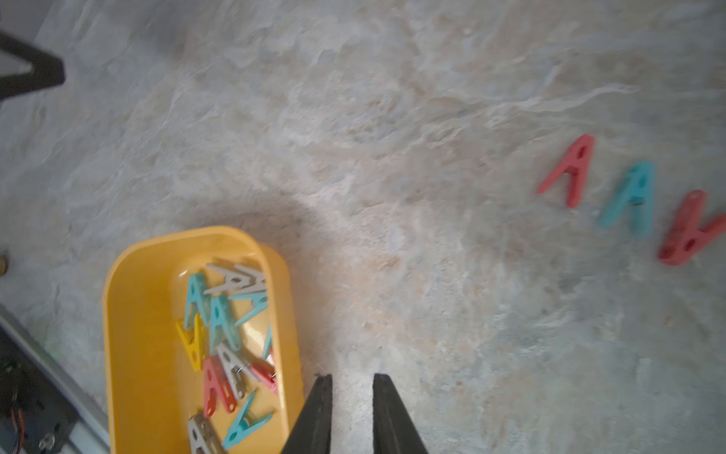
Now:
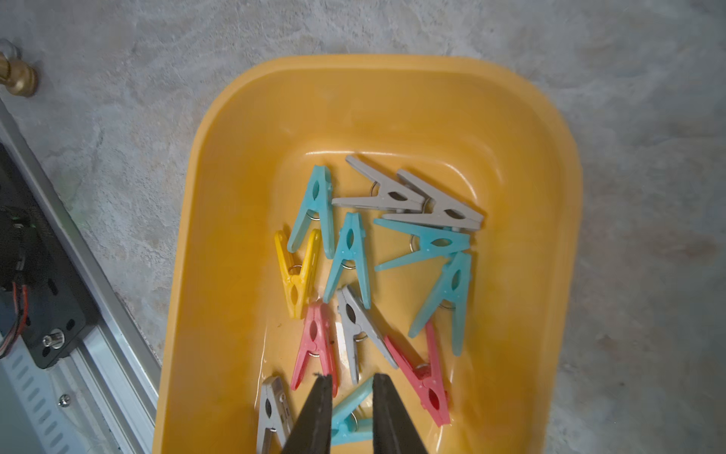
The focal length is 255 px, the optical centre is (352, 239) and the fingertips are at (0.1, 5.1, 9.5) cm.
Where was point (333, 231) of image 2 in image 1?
[208, 310]
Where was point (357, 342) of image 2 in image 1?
[238, 373]
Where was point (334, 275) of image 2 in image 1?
[213, 337]
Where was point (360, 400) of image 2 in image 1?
[246, 407]
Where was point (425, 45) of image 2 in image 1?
[238, 187]
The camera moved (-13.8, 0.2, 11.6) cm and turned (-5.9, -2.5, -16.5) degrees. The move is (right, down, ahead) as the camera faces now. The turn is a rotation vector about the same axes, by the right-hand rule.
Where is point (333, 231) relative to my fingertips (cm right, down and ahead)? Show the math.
Match in image 1: (208, 310)
Lens distortion: small
Without the rotation = (208, 310) rotated by (5.9, 2.5, 16.5) degrees = (214, 241)
Shift in x = 214 - 333 = -119 px
Pixels from centre = 214 - 352 = -138 px
Depth = (focal length * move right - pixels from centre * move ahead) / shift = (255 * (-13.8) - (-138) * 11.6) / (-119) = (-3519 - (-1600.8)) / (-119) = -1918.2 / (-119) = 16.1 cm
Right of the camera = (x - centre x) * depth / focal length = (333 - 352) * 16.1 / 255 = -1.2 cm
Down from the camera = (y - centre y) * depth / focal length = (231 - 239) * 16.1 / 255 = -0.5 cm
Offset = (right, down, depth) - fingertips = (-1.2, -0.5, 16.1) - (0.1, 5.1, 9.5) = (-1.3, -5.6, 6.6) cm
If I closed now, would that point be between the fingertips? no
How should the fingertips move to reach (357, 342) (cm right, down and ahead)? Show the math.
Match in image 1: (238, 373)
Lens distortion: small
Without the rotation = (238, 373) rotated by (5.9, 2.5, 16.5) degrees = (228, 306)
Shift in x = 228 - 357 = -129 px
Pixels from centre = 228 - 352 = -124 px
Depth = (focal length * move right - pixels from centre * move ahead) / shift = (255 * (-13.8) - (-124) * 11.6) / (-129) = (-3519 - (-1438.4)) / (-129) = -2080.6 / (-129) = 16.1 cm
Right of the camera ~ 0.3 cm
Down from the camera ~ 6.1 cm
Offset = (right, down, depth) - fingertips = (0.3, 6.1, 16.1) - (0.1, 5.1, 9.5) = (0.2, 1.0, 6.6) cm
If I closed now, would that point be between the fingertips? no
